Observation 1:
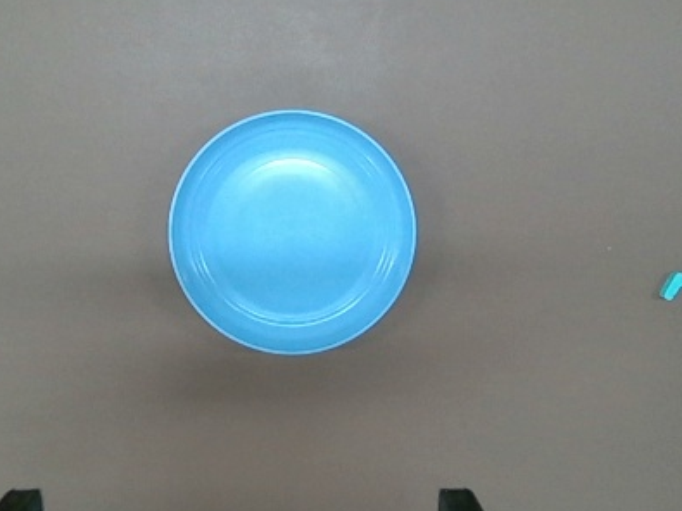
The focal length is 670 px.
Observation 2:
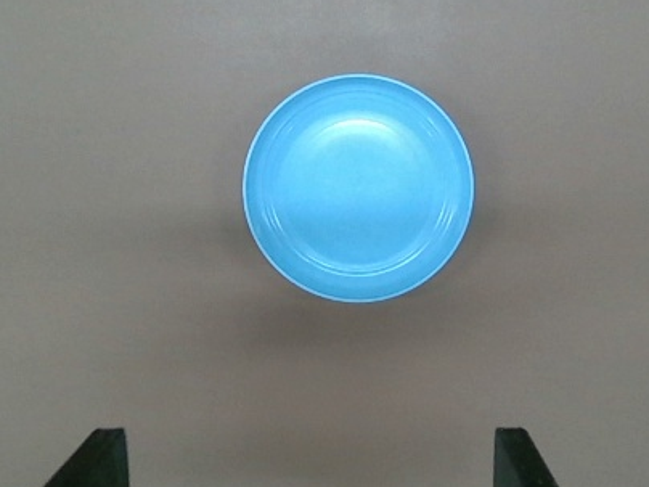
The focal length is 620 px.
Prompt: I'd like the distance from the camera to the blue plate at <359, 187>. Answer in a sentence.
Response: The blue plate at <359, 187> has a depth from the camera of 0.553 m.

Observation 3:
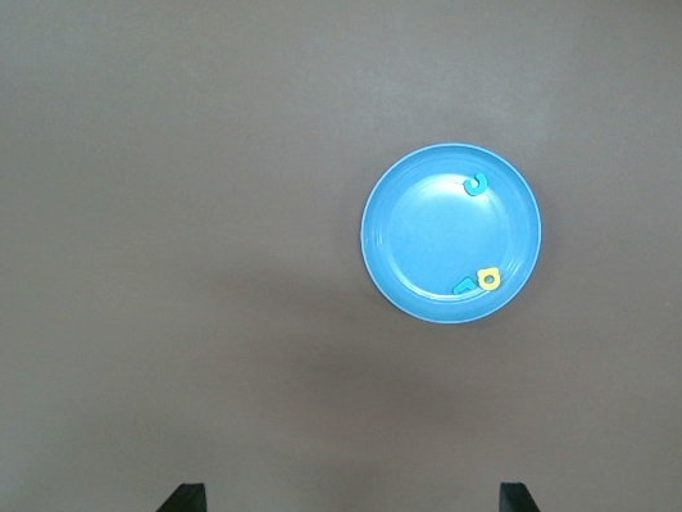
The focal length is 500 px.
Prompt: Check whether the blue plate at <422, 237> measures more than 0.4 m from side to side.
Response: No.

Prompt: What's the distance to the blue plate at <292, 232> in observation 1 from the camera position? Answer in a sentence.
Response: Measured from the camera, the blue plate at <292, 232> in observation 1 is 0.554 m away.

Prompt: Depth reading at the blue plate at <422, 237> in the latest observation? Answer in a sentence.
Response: The camera sees the blue plate at <422, 237> in the latest observation at a depth of 0.566 m.

